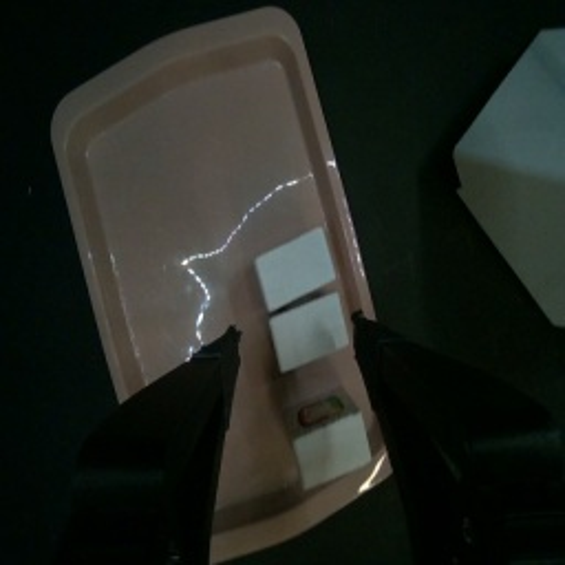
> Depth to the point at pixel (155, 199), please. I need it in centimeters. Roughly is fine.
The camera is 19 centimetres from the point at pixel (155, 199).
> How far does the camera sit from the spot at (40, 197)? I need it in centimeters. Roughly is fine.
About 20 centimetres.
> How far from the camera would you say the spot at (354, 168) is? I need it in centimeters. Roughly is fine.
The spot at (354, 168) sits about 20 centimetres away.
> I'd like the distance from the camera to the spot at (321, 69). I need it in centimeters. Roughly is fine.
Approximately 20 centimetres.
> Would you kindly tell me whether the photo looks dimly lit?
Yes, it does.
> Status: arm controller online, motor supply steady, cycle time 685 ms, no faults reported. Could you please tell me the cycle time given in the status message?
The cycle time is 685 ms.
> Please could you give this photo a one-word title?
Tray
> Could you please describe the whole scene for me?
A pinkish tray lies on a dark surface in dim light, with several pale block-like objects along its right side and bright reflections on its base. Two dark gripper fingers reach in from the bottom of the view. Part of a pale, angular object is visible at the right edge.
